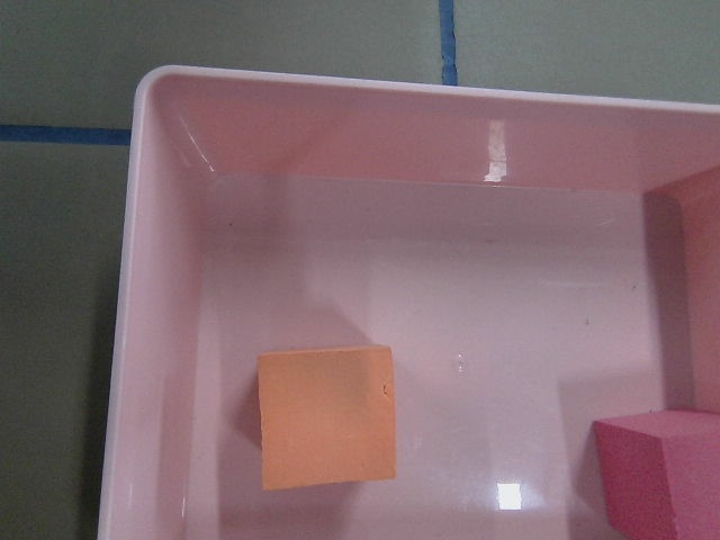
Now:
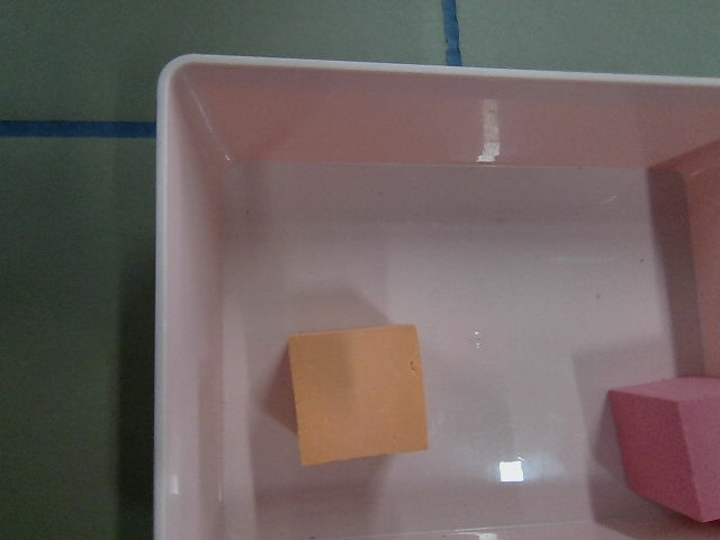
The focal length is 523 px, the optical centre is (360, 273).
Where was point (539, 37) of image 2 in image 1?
[540, 57]
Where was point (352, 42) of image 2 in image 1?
[345, 55]
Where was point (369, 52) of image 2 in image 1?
[362, 66]
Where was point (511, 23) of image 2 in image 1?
[511, 41]
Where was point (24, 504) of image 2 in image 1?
out of view
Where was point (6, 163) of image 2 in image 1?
out of view
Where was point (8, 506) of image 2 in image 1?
out of view
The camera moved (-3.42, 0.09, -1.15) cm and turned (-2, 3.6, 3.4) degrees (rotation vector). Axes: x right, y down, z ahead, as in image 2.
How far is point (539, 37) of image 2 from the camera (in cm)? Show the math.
In image 1: (540, 57)
Lens distortion: small
With the camera's turn undone = (540, 57) rotated by (2, -3.6, -3.4) degrees = (493, 30)
Parallax in x = 493 − 539 = -46 px
Pixels from centre = 493 − 360 = 133 px
Depth = (focal length × move right − pixels from centre × move ahead) / parallax = (523 × (-3.42) − 133 × (-1.15)) / (-46) = (-1788.66 − (-152.95)) / (-46) = -1635.71 / (-46) = 35.6 cm
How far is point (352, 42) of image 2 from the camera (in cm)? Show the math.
In image 1: (345, 55)
Lens distortion: small
With the camera's turn undone = (345, 55) rotated by (2, -3.6, -3.4) degrees = (298, 34)
Parallax in x = 298 − 352 = -54 px
Pixels from centre = 298 − 360 = -62 px
Depth = (focal length × move right − pixels from centre × move ahead) / parallax = (523 × (-3.42) − (-62) × (-1.15)) / (-54) = (-1788.66 − 71.3) / (-54) = -1859.96 / (-54) = 34.4 cm
